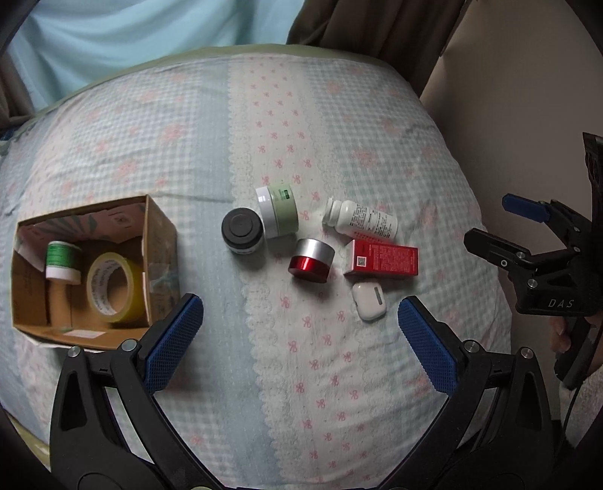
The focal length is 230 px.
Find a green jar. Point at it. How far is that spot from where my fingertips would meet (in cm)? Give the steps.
Where the fingertips would meet: pixel (302, 291), depth ≈ 13.1 cm
Green jar: pixel (279, 209), depth ≈ 27.4 cm
Ahead = object depth - fingertip depth = 27.4 - 13.1 = 14.3 cm
Right of the fingertips ≈ -2.7 cm
Down from the fingertips ≈ -6.0 cm
Total distance = √(ahead² + right² + down²) = √(14.3² + (-2.7)² + (-6.0)²) = 15.7 cm
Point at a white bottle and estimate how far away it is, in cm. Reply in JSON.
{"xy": [362, 219], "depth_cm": 30.5}
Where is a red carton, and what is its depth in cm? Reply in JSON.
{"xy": [383, 261], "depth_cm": 29.4}
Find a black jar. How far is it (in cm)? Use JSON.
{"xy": [241, 231], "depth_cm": 27.5}
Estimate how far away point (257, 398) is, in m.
0.242
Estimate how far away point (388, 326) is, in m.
0.300
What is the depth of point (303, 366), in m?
0.267
